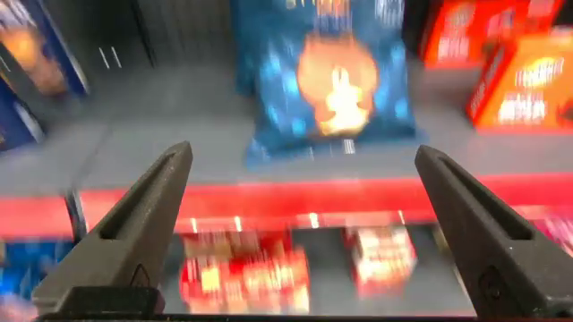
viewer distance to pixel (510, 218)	8.1 centimetres
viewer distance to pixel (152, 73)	49.2 centimetres
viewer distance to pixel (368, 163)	31.4 centimetres
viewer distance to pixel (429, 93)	41.4 centimetres
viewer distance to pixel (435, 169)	10.8 centimetres
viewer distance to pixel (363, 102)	32.1 centimetres
